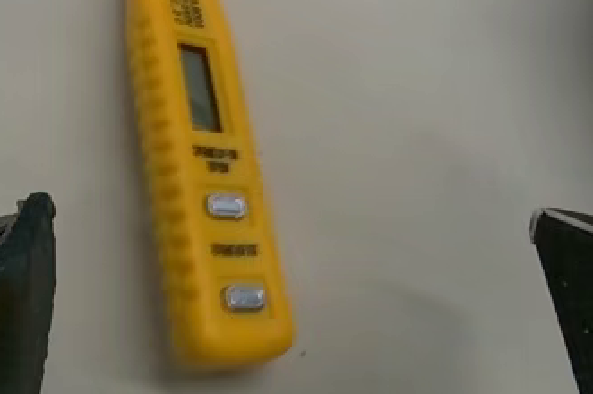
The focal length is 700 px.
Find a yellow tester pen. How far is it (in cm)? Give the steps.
Pixel: (201, 133)
Opposite edges: (130, 80), (236, 64)
Apparent size = √((236 - 130)² + (80 - 64)²) = 107 px
Physical size ≈ 1.8 cm
Distance = focal length · physical size / apparent size = 700 · 1.8 / 107 = 11.8 cm
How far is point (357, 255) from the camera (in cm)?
11.2
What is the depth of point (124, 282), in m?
0.105
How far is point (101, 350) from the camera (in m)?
0.100
